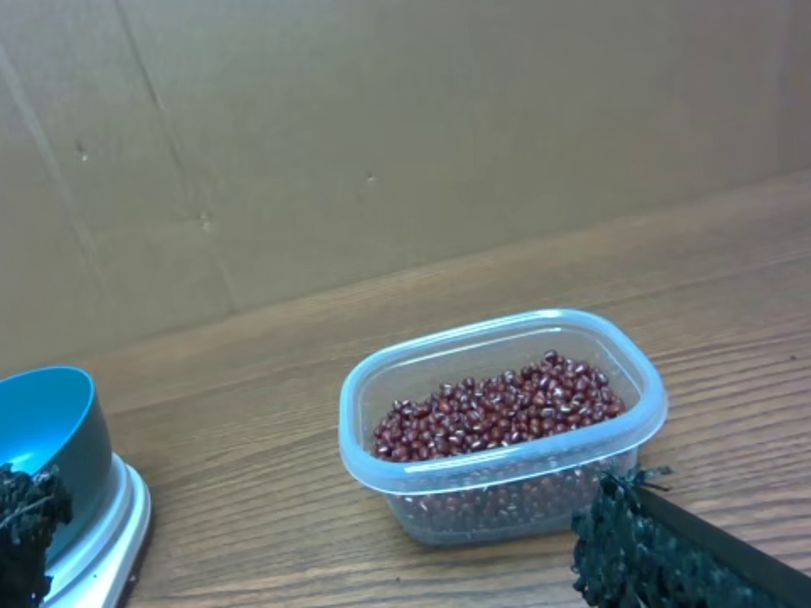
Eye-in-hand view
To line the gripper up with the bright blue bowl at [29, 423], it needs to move 224 mm to the left.
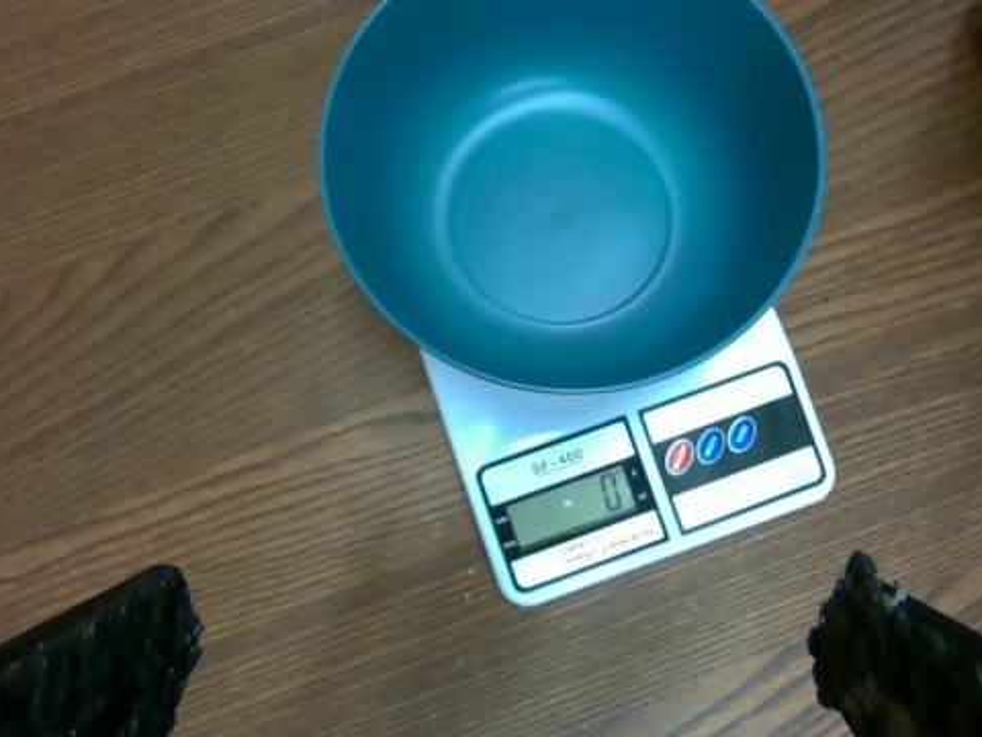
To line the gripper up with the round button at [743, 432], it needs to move 97 mm to the right.
